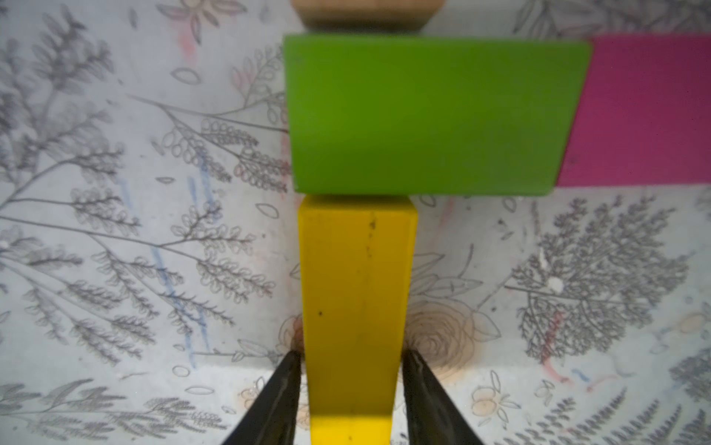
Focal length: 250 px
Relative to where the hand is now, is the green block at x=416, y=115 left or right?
The answer is right.
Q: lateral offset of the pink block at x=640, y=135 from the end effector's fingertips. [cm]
For the pink block at x=640, y=135: 6.3cm to the right.
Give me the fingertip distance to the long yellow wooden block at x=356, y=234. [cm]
Estimated at 5.8cm.
